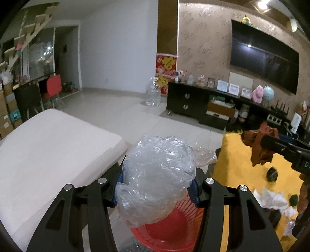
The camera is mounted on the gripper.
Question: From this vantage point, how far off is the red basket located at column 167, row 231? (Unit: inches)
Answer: Roughly 11.6 inches.

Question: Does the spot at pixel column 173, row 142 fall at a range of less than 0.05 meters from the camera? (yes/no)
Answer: No.

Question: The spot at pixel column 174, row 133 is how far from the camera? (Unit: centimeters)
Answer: Roughly 121.4 centimeters.

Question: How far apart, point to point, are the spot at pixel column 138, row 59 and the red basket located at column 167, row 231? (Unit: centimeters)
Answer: Roughly 221.7 centimeters.

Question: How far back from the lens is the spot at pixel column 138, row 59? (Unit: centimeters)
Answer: Roughly 183.4 centimeters.

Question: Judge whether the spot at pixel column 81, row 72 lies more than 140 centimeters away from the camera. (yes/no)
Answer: Yes.

